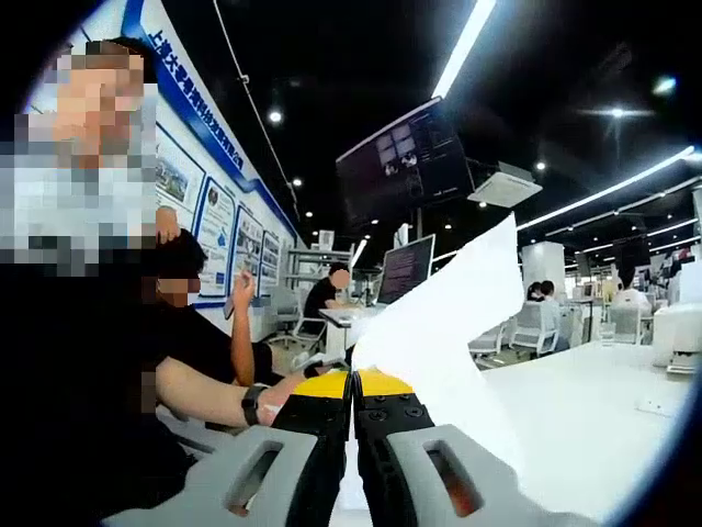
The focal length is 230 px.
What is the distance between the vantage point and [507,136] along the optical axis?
2.018 m

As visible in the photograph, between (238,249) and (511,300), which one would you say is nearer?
(511,300)

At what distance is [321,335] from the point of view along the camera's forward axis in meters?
2.369

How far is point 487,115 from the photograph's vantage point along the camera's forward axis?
182.1 cm

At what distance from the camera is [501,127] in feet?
6.292

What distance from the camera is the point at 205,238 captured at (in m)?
1.804

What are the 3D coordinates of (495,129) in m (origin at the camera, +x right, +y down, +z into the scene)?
(1.691, -1.624, 1.979)

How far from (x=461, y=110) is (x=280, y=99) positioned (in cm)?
197.4

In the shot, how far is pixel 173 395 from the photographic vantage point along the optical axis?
243 millimetres

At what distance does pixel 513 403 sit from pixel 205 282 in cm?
228.1

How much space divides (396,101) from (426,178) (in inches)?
76.93

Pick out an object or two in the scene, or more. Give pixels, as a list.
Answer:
- white table [569, 416]

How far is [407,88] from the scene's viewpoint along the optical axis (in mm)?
1754

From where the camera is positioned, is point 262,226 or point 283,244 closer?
point 262,226

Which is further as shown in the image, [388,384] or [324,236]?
[324,236]

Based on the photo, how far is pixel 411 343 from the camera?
0.122 meters

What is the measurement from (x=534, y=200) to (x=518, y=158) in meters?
1.287

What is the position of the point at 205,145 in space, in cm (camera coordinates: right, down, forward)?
(-128.6, -106.5, 152.6)
